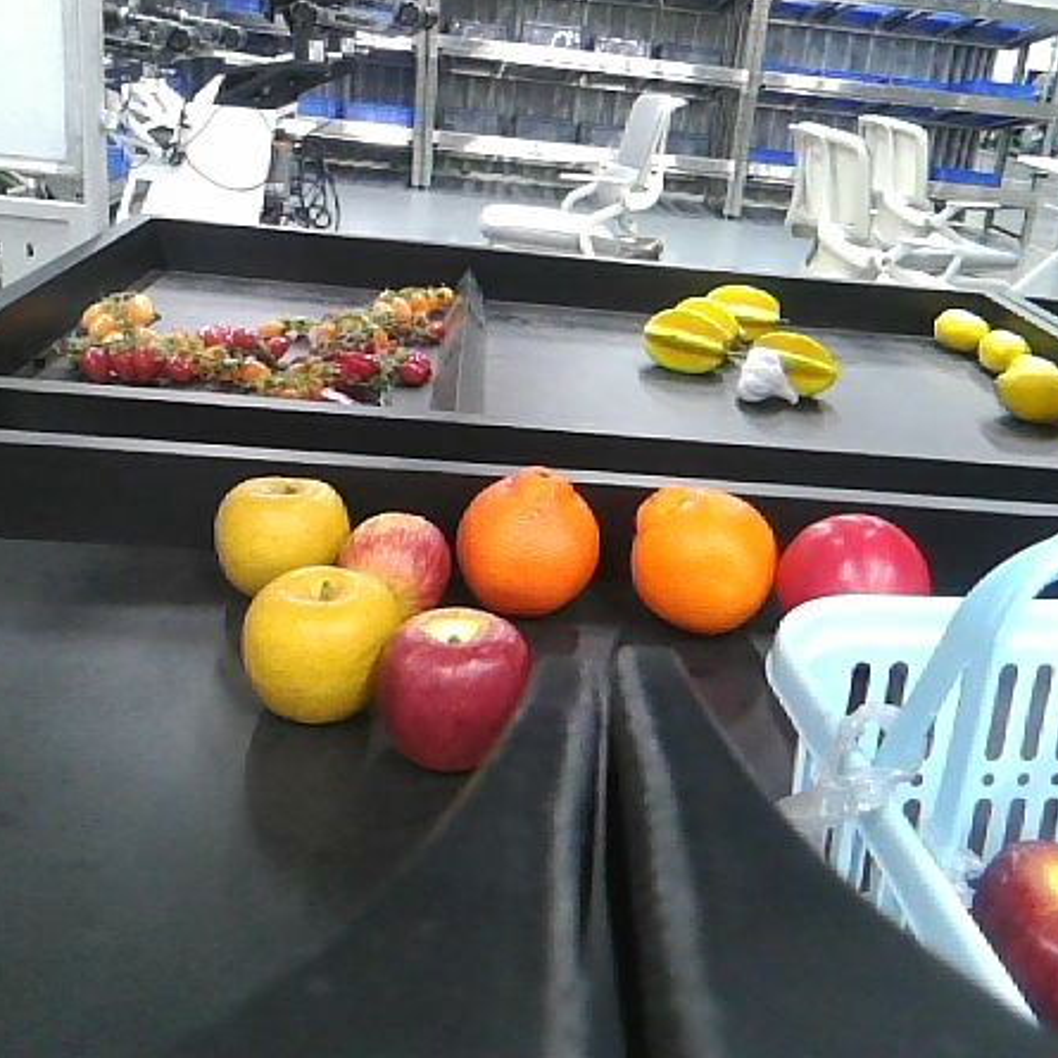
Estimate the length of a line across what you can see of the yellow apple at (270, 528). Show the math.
True span: about 7.8 cm
Edges: (217, 550), (340, 501)
Span in pixels = sqrt((340 - 217)^2 + (550 - 501)^2) = 132 px
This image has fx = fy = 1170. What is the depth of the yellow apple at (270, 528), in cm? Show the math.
Depth = focal length * true span / span in pixels = 1170 * 7.8 / 132 = 69.1 cm
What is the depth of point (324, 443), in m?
0.885
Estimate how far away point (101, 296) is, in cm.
130.4
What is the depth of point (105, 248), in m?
1.318
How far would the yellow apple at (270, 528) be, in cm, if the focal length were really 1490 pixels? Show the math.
Depth = focal length * true span / span in pixels = 1490 * 7.8 / 132 = 88.0 cm
